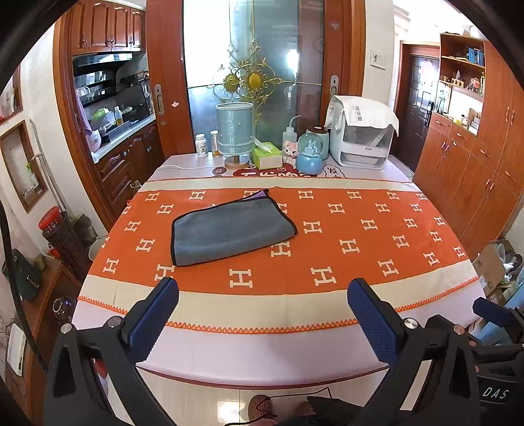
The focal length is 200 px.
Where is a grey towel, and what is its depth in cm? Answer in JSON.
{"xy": [229, 229], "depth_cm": 49.1}
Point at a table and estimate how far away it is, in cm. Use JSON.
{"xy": [426, 229], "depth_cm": 49.3}
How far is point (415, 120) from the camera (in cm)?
221.0
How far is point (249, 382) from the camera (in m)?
0.25
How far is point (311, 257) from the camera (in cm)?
44.2
